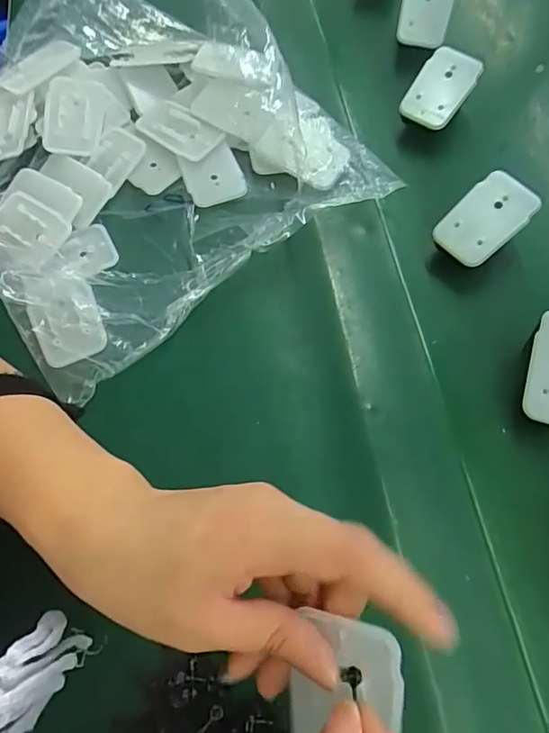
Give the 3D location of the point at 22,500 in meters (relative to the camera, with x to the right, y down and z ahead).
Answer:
(-0.105, 0.056, 0.210)

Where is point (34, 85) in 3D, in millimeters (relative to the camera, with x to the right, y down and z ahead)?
(-193, -226, 408)

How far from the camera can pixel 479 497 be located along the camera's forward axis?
0.303 meters

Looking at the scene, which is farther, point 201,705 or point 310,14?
point 310,14

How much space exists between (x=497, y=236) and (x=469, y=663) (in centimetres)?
25.6

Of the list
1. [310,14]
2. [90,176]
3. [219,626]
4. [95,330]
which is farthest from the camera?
[310,14]

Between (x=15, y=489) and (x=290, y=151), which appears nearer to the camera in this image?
(x=15, y=489)

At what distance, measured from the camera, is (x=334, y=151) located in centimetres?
37.2

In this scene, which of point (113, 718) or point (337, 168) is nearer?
point (113, 718)

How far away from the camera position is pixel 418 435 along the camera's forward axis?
0.318 m

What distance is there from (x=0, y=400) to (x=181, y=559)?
0.130 metres

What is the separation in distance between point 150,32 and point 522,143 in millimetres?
321

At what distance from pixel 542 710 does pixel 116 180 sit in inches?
16.90

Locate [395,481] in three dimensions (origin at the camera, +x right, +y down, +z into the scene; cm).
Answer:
(7.3, 6.9, 30.6)

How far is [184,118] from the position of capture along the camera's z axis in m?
0.400

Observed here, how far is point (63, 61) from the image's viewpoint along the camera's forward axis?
41.3 centimetres

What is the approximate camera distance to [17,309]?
0.353 meters

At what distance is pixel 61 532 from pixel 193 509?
0.054 m

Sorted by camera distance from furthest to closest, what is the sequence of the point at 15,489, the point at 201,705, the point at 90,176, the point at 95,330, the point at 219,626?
the point at 90,176 → the point at 95,330 → the point at 201,705 → the point at 15,489 → the point at 219,626

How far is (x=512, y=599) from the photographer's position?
28.1 cm

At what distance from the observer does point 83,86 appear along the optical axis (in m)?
0.408

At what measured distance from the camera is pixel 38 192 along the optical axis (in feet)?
1.262

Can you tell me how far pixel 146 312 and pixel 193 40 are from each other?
238 mm
